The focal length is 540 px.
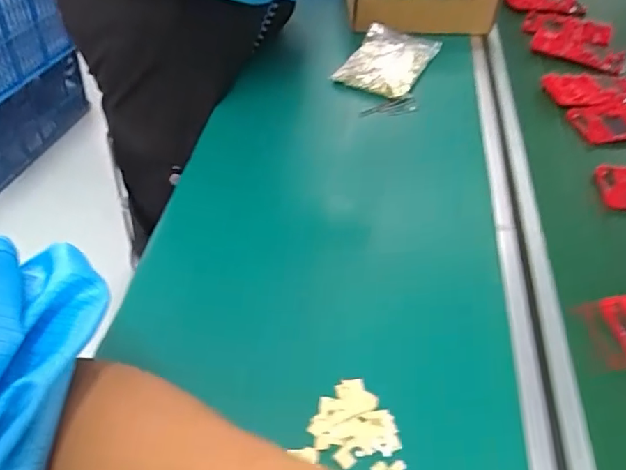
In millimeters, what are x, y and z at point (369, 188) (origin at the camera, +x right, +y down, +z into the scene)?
(77, -63, 735)

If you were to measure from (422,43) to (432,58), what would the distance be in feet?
0.111

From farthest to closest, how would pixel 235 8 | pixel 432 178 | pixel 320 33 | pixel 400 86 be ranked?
pixel 320 33 > pixel 432 178 > pixel 400 86 > pixel 235 8

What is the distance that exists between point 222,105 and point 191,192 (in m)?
0.164

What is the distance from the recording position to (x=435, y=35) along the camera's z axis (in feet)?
2.491

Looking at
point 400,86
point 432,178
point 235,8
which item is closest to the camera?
point 235,8

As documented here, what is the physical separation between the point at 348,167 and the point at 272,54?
0.181 m

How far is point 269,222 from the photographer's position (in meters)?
0.789

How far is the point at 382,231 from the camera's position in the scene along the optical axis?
774 mm

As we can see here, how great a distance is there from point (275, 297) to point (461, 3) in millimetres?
512

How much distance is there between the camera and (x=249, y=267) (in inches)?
33.41

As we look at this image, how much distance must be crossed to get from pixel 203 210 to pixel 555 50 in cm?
55.4

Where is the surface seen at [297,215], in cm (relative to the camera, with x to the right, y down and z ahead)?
(-2.3, -2.9, 78.4)

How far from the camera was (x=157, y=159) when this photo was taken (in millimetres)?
654

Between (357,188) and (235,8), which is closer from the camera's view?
(235,8)

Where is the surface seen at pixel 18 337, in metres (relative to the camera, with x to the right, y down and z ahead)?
(-0.120, 0.042, 0.219)

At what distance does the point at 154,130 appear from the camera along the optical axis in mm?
644

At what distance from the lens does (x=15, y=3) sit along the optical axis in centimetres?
130.3

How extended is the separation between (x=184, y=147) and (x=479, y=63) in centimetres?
41.1

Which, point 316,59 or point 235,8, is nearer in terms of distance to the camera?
point 235,8

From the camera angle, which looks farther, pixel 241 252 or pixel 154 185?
pixel 241 252

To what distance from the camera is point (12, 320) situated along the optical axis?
0.220 m

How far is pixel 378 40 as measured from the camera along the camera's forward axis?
2.362ft
